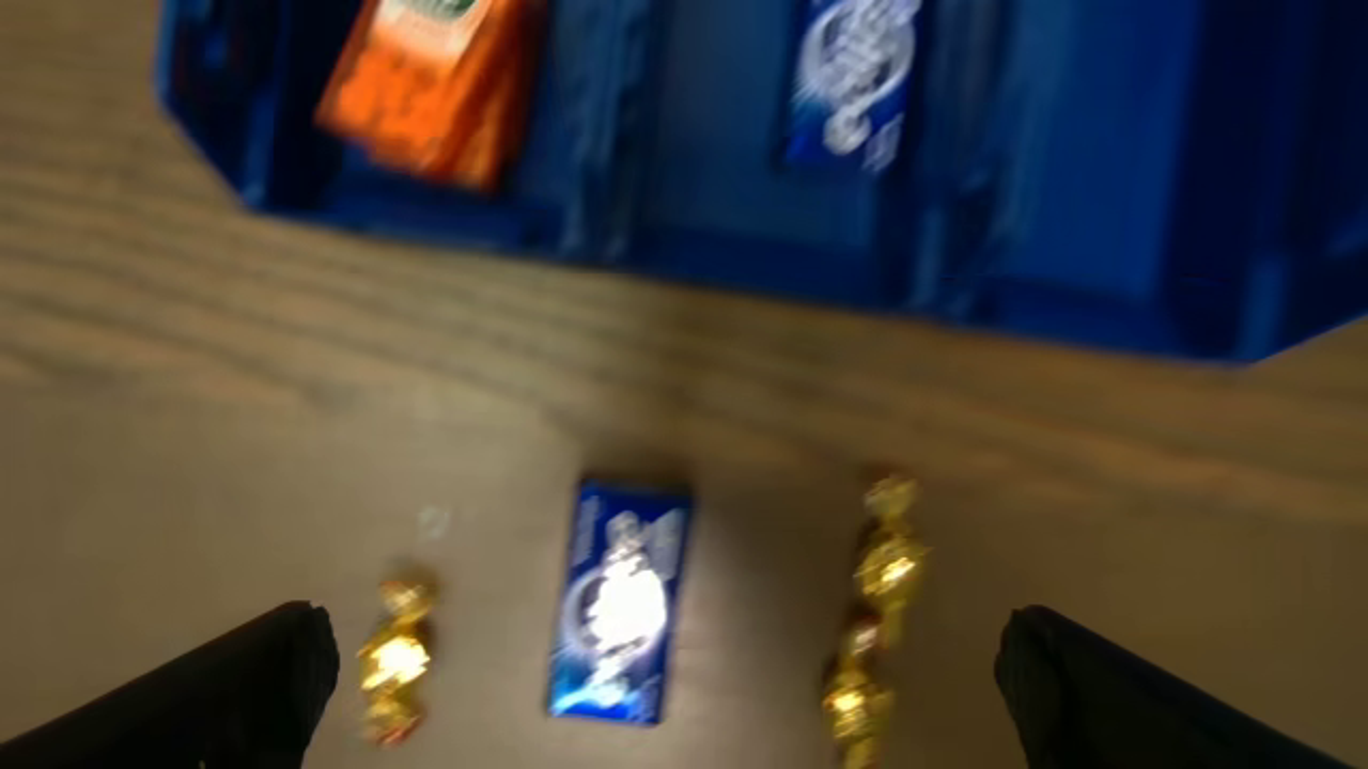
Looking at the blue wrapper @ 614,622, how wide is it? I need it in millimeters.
Approx. 36 millimeters

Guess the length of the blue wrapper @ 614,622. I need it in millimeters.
Approx. 75 millimeters

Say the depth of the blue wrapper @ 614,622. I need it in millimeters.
Approx. 220 millimeters

